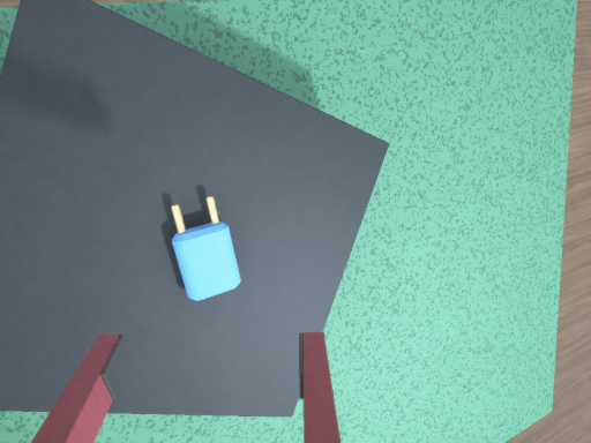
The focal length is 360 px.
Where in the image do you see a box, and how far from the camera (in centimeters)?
[111, 227], 19.2 centimeters

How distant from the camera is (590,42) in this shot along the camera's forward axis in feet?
4.956

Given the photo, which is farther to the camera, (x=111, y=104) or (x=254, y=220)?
(x=254, y=220)

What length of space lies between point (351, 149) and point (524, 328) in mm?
447

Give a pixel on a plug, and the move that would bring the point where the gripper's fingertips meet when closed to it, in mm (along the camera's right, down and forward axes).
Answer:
(206, 255), offset (-22, -23, 80)

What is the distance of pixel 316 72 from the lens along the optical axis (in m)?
0.313

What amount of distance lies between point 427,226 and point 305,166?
0.226m

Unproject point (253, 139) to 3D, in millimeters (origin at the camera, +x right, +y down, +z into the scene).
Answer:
(-25, -48, 212)

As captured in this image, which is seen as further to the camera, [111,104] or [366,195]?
[366,195]

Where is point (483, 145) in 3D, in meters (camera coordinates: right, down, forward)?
(0.212, -0.086, 0.410)

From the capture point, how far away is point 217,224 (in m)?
0.204

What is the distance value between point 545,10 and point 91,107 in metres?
0.478

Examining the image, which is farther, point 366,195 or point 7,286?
point 366,195

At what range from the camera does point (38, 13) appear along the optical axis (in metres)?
0.162

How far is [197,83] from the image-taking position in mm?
194

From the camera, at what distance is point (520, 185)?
0.449m

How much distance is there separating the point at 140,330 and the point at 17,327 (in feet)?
0.190

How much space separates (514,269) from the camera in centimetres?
47.9

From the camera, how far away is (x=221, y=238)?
202 millimetres
